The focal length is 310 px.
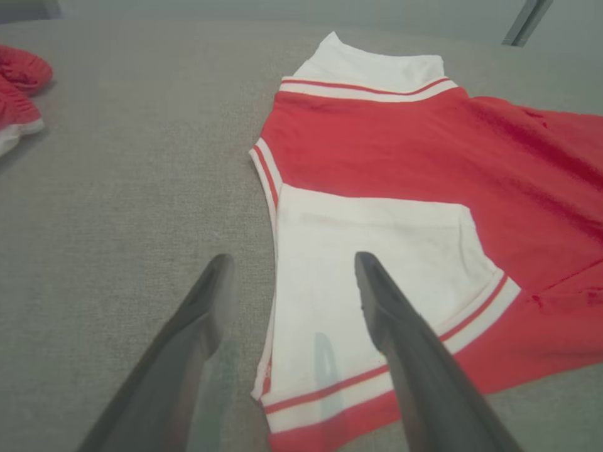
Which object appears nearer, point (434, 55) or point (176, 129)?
point (176, 129)

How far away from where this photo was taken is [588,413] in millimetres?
170

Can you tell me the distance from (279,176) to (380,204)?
0.228ft

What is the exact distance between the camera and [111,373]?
0.485 feet

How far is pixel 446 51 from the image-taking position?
37.4cm

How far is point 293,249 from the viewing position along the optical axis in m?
0.18

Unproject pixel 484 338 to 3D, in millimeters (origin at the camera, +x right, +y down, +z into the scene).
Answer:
(101, 62, 166)

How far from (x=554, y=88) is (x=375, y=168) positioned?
0.30 m

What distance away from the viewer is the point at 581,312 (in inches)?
7.24

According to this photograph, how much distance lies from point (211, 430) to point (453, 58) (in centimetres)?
42.9

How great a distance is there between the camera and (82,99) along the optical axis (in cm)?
24.7

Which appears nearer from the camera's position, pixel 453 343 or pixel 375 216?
pixel 453 343

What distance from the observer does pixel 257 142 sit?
0.23m

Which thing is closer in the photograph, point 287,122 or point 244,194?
point 244,194

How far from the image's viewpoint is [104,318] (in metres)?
0.16

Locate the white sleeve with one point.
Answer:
(374, 251)

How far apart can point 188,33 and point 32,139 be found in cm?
19.7

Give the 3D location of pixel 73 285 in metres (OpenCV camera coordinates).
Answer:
(-0.126, 0.033, 0.165)
